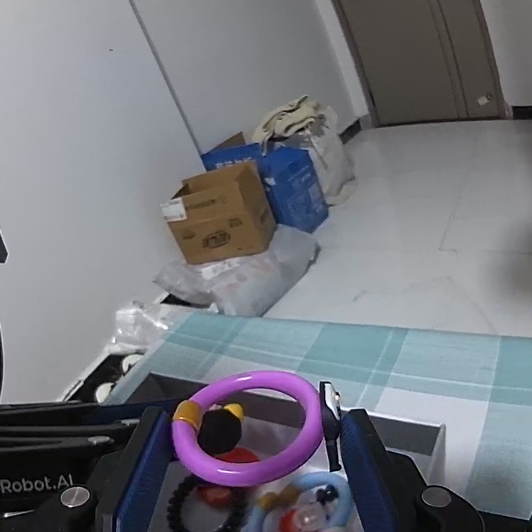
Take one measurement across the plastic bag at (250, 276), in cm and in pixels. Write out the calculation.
Real span ~ 41.2 cm
Opposite edges: (183, 300), (315, 254)
Span in pixels = sqrt((315 - 183)**2 + (300 - 254)**2) = 140 px
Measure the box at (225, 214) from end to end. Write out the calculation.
Real span ~ 28.6 cm
Opposite edges: (172, 232), (267, 201)
Span in pixels = sqrt((267 - 172)**2 + (232 - 201)**2) = 100 px
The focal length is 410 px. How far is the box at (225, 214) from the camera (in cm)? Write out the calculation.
Depth = focal length * real span / span in pixels = 410 * 28.6 / 100 = 117.3 cm
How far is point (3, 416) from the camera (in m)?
0.148
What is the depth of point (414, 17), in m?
1.635
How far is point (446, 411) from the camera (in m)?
0.218
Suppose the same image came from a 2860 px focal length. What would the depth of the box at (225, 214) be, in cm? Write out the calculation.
Depth = focal length * real span / span in pixels = 2860 * 28.6 / 100 = 818.0 cm
